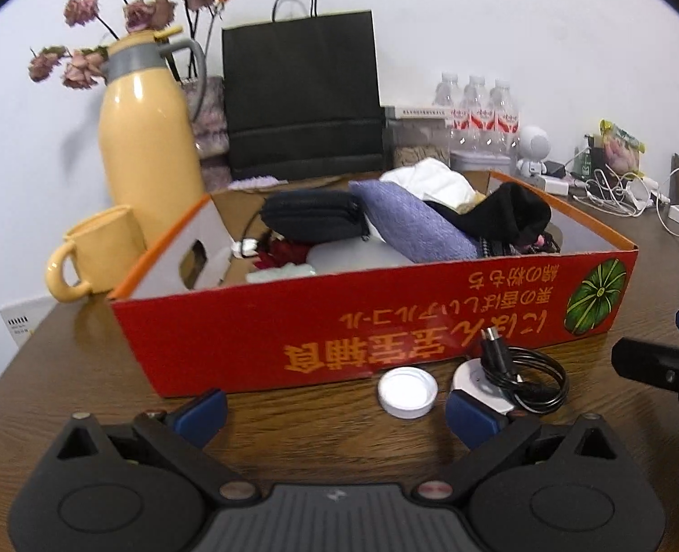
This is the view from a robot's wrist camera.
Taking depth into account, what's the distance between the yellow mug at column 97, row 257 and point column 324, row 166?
~0.38 meters
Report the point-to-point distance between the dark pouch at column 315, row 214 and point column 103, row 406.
~0.19 meters
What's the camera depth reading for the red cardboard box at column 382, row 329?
~0.16 meters
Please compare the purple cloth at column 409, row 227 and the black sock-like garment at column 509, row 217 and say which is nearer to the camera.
the black sock-like garment
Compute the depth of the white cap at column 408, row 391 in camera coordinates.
~0.16 meters
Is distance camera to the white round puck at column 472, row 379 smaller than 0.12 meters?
no
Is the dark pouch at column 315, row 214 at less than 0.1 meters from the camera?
no
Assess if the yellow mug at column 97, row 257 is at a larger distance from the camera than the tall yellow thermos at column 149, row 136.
no
